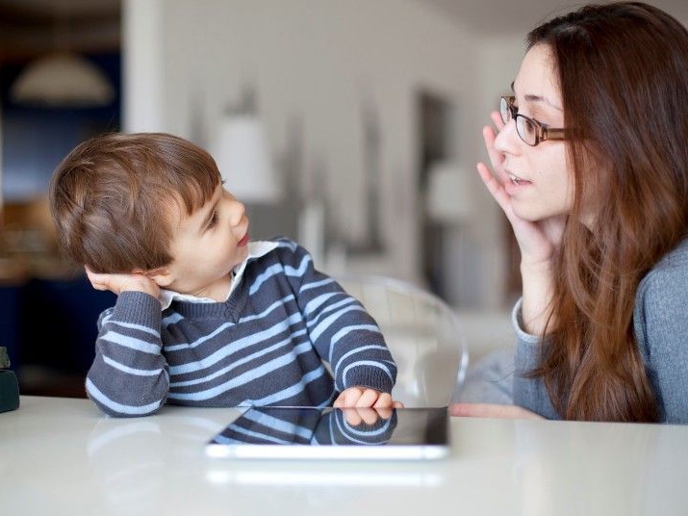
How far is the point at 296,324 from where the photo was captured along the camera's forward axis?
4.08 feet

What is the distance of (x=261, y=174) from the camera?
3696 mm

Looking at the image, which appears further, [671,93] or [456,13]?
[456,13]

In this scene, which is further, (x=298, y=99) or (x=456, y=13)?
(x=456, y=13)

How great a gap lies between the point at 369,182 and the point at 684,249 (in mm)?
4695

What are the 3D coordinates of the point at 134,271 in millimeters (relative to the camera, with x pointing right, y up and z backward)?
(-281, -19, -1118)

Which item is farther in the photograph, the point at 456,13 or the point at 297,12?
the point at 456,13

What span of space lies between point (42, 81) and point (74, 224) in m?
4.74

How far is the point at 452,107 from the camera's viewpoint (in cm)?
787

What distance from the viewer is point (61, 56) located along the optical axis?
5.68 metres

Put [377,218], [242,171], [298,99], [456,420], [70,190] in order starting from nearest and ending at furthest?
[456,420]
[70,190]
[242,171]
[298,99]
[377,218]

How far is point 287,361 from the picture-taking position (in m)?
1.18

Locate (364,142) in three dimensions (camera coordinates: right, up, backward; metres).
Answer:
(0.14, 0.79, -5.74)

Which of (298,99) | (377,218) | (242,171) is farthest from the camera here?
(377,218)

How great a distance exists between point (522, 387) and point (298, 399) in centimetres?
43

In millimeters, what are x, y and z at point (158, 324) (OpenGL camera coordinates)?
(-234, -84, -1054)

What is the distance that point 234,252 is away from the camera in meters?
1.17

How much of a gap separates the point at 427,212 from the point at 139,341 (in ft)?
20.0

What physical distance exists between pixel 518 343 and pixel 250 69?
3.25 m

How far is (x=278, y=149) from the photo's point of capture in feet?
15.2

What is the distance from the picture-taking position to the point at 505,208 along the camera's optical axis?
1.44 meters

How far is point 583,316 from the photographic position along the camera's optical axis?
129 centimetres

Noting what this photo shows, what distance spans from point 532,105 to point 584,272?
27 centimetres
